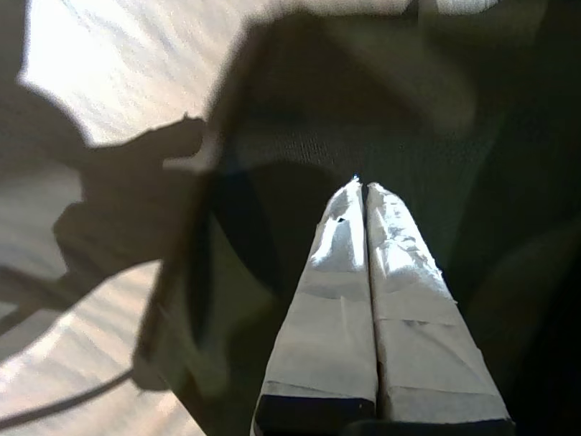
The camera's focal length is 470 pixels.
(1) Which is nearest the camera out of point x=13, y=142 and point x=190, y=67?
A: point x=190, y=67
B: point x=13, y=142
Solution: B
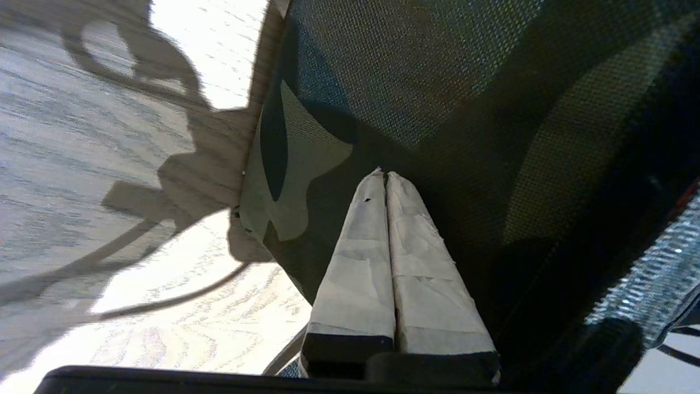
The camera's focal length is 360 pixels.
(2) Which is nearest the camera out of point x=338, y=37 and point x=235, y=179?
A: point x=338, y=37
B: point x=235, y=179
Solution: A
